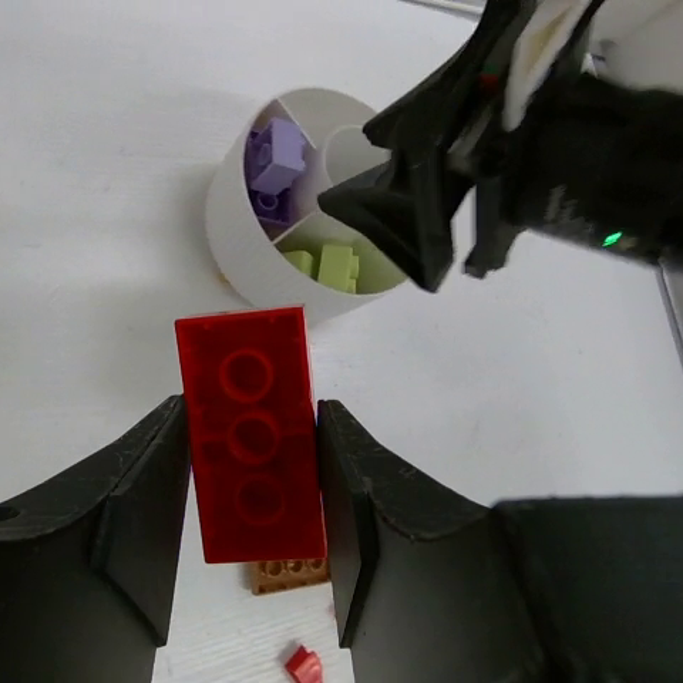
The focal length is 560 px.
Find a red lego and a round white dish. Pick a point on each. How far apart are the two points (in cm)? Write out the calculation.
Red lego: pixel (252, 434), depth: about 13.9 cm
Round white dish: pixel (229, 235), depth: about 36.0 cm
Offset across the image: about 9.8 cm
Depth offset = 36.0 - 13.9 = 22.1 cm
Straight-line distance = sqrt(offset across the image^2 + depth offset^2) = sqrt(9.8^2 + 22.1^2) = 24.2 cm
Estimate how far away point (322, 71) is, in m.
0.506
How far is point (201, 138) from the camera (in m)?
0.434
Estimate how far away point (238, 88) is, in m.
0.461
